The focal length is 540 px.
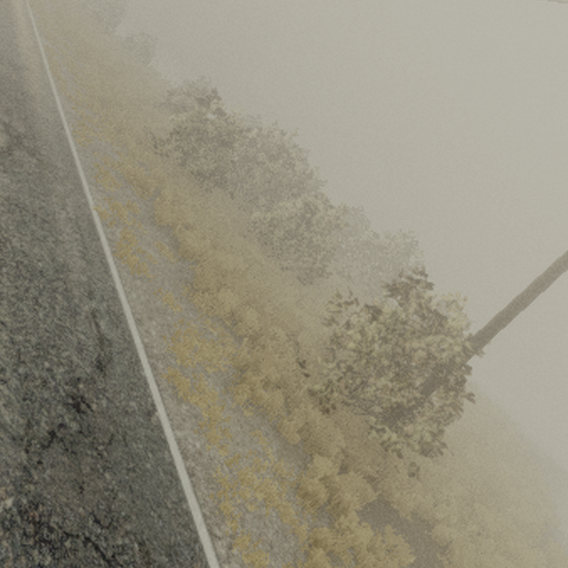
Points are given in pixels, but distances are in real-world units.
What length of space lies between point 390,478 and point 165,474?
6.43 metres

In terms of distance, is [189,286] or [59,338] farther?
[189,286]

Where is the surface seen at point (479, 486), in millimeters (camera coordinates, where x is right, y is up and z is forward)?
(4859, -4967, 15202)

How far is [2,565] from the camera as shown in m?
4.17

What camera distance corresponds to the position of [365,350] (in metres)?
10.9

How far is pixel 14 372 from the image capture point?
5603 millimetres

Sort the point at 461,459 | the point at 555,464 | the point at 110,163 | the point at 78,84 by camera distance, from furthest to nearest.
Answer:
the point at 555,464, the point at 78,84, the point at 461,459, the point at 110,163

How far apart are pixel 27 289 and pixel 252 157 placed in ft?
55.4

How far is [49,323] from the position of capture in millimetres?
6668

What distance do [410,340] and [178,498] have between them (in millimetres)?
6246

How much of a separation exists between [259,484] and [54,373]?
3.33m

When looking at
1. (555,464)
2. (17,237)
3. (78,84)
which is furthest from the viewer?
(555,464)

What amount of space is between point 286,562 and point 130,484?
2.54 m

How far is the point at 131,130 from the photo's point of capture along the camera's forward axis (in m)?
18.3

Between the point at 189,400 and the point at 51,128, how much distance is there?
7899 mm

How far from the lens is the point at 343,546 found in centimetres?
825

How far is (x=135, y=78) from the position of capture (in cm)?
2673

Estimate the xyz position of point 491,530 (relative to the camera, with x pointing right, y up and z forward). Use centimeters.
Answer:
(442, -521, 1321)

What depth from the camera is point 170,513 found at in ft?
19.8

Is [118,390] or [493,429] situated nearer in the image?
[118,390]

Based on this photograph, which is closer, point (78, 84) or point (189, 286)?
point (189, 286)

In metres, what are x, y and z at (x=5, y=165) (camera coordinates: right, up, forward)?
(-4.93, 2.11, 8.85)
